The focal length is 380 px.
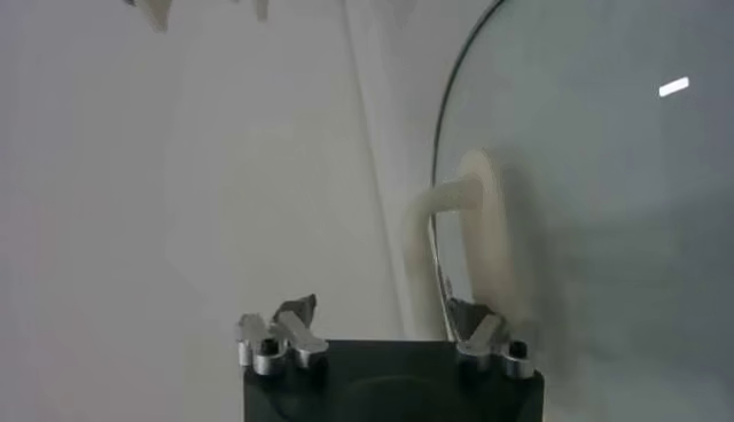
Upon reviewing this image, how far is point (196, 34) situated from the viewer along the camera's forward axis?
56.3 centimetres

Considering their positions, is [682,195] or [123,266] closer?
[682,195]

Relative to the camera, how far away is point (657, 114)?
0.421ft

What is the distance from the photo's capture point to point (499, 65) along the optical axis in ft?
0.699

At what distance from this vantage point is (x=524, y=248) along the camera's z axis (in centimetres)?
22.1

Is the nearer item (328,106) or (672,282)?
(672,282)

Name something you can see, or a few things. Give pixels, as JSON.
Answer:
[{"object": "handle", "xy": [471, 248]}]

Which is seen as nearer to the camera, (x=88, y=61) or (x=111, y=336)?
(x=111, y=336)

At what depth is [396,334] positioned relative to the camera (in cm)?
53.5

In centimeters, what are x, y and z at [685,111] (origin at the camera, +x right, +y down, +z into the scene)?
(10.1, -3.2, 12.0)

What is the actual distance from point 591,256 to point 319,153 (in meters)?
0.441

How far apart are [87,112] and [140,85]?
3.21 inches

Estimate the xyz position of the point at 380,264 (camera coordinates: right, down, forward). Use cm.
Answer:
(1.6, 7.4, 54.6)

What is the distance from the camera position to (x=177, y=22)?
1.845 feet

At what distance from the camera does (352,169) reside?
561 mm

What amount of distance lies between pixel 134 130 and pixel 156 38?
0.144 m

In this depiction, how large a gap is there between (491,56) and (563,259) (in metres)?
0.121

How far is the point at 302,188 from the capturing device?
552 millimetres
